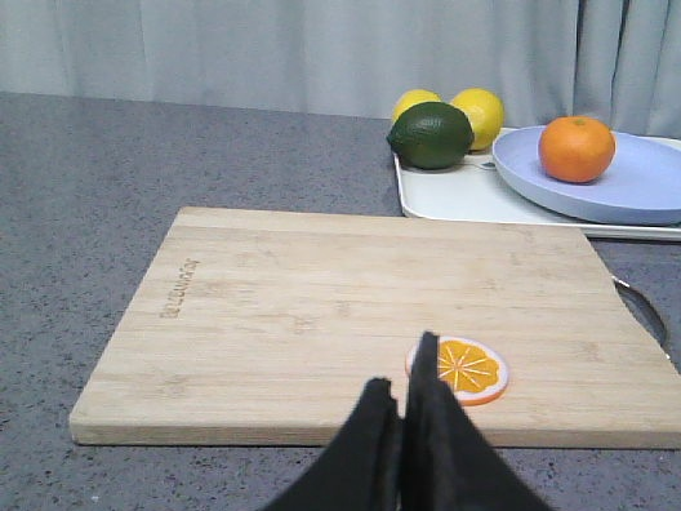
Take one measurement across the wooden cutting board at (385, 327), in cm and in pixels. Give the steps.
Real size ≈ 32.4 cm
Endpoints: (118, 325), (643, 329)
Apparent size = √((643 - 118)² + (329 - 325)²) = 525 px
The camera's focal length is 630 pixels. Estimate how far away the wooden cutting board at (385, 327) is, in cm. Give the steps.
Depth = focal length × real size / apparent size = 630 × 32.4 / 525 = 38.9 cm
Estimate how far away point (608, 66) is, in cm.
79.6
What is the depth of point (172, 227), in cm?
47.5
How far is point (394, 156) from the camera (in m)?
0.69
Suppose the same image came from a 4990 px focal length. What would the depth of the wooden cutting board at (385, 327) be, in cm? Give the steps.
Depth = focal length × real size / apparent size = 4990 × 32.4 / 525 = 308.0 cm
